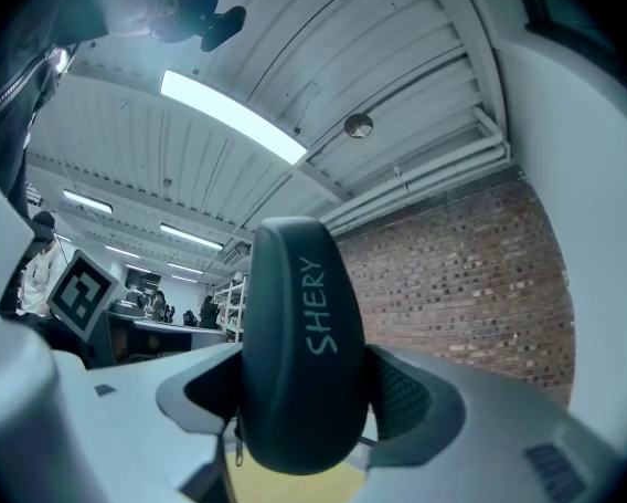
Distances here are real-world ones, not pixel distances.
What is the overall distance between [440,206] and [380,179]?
75.5 cm

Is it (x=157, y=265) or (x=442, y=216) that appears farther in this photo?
(x=157, y=265)

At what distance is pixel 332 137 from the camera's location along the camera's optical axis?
4.686 ft

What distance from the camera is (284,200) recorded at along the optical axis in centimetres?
232.8

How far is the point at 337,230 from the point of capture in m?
2.25

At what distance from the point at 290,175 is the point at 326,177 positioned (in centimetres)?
41.7

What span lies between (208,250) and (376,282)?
408.5cm

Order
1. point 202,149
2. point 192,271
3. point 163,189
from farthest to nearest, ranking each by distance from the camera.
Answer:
point 192,271 → point 163,189 → point 202,149

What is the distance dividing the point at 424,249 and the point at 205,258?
458.2 centimetres

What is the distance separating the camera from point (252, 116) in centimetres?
93.7

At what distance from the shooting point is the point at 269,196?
2.24m

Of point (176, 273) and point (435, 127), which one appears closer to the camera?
point (435, 127)

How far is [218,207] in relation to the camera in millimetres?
2417

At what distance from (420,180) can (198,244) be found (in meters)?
4.55

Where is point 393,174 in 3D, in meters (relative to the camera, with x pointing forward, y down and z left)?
(1.754, -0.902, -0.926)

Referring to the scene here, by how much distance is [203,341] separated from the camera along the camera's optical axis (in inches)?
5.62

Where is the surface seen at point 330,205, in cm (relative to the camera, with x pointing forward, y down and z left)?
(235.0, -66.6, -24.6)

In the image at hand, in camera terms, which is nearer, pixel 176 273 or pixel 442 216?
pixel 442 216

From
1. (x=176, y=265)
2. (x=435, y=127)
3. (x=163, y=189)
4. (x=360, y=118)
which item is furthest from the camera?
(x=176, y=265)

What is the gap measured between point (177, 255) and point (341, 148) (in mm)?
4838

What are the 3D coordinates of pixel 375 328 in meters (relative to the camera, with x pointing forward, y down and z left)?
(1.533, 0.777, -0.638)

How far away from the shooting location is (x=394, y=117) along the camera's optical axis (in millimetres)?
1177

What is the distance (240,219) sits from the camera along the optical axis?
9.022 feet
